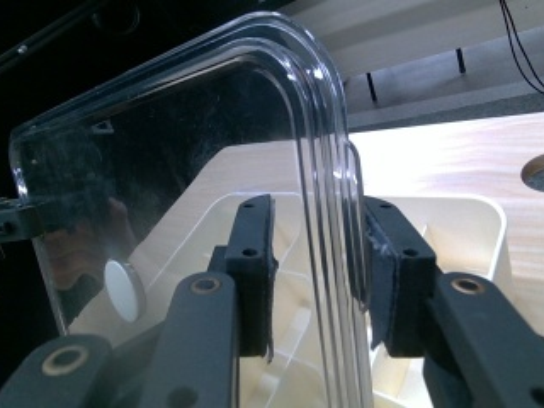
i need the depth for the spot at (99, 279)
Give it in cm. Roughly is fine. Leave out the unit.
Answer: 27
Distance of the spot at (192, 288) from the lens? Give it in cm. Roughly is fine. Leave out the unit.
Answer: 7
Going by depth from the camera, is the lid at (177, 186) the nearer one relative to the spot at (55, 255)?
Answer: Yes
